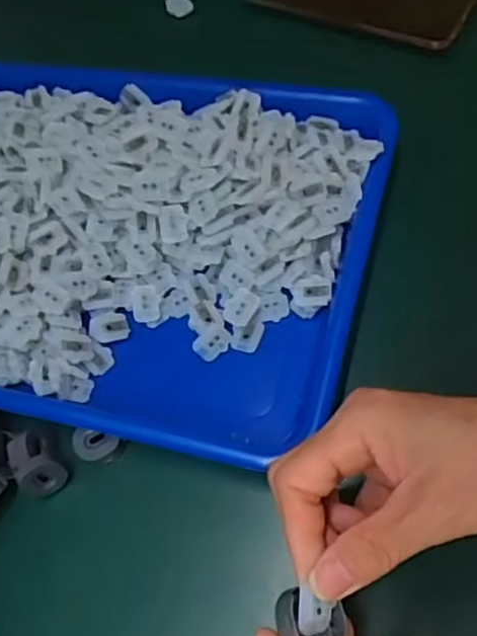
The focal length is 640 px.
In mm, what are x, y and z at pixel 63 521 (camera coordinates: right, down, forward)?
(-98, 114, 345)

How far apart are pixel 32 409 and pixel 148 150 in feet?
0.565

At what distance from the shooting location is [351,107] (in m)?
0.423

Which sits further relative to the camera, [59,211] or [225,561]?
[59,211]

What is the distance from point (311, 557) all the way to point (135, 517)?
0.431ft

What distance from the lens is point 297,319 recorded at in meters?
0.381

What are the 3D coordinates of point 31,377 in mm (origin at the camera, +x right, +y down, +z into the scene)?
(-123, 37, 379)

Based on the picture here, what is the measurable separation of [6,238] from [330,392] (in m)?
0.214

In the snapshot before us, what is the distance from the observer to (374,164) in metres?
0.389

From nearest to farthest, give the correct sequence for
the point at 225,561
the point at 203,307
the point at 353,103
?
1. the point at 225,561
2. the point at 203,307
3. the point at 353,103

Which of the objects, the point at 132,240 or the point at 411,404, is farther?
the point at 132,240

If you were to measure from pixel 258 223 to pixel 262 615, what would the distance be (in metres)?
0.219

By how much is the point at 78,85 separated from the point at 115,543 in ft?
1.037

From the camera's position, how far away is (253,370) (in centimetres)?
37.2

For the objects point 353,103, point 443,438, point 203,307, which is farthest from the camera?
point 353,103

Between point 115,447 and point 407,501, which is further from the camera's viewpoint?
point 115,447

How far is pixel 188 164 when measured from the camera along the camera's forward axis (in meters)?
0.389

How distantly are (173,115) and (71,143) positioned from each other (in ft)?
0.224

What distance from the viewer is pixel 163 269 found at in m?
0.398

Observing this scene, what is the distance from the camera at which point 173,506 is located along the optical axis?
341 millimetres

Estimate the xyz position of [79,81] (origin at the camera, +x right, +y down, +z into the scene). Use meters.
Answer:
(-0.111, -0.162, 0.472)

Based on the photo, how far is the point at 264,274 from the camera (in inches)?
15.02

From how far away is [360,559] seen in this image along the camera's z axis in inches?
9.20
